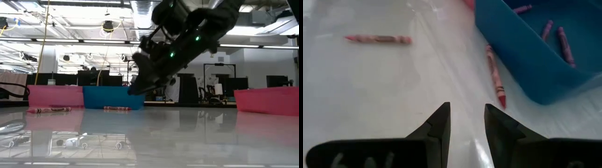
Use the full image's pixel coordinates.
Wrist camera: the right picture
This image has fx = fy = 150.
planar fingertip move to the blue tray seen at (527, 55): Right by 62 millimeters, up by 30 millimeters
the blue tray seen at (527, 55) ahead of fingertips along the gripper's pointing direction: 53 millimeters
